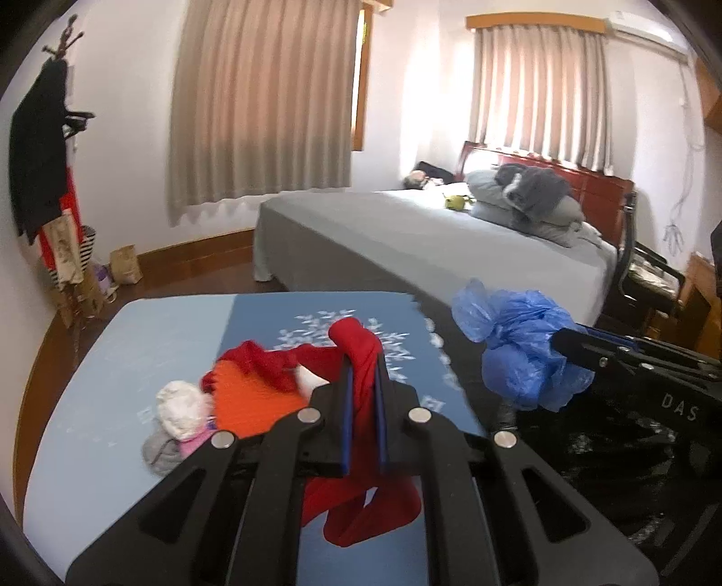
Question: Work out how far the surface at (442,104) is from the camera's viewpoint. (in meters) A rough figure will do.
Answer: around 2.53 m

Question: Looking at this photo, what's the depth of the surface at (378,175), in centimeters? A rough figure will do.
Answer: around 264 cm

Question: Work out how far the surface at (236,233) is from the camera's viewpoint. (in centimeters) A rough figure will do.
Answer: around 199 cm

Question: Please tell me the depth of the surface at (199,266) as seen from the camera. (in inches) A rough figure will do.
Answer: around 71 in

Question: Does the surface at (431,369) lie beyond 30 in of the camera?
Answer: no

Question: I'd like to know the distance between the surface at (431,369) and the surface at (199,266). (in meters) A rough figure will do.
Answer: around 2.00 m

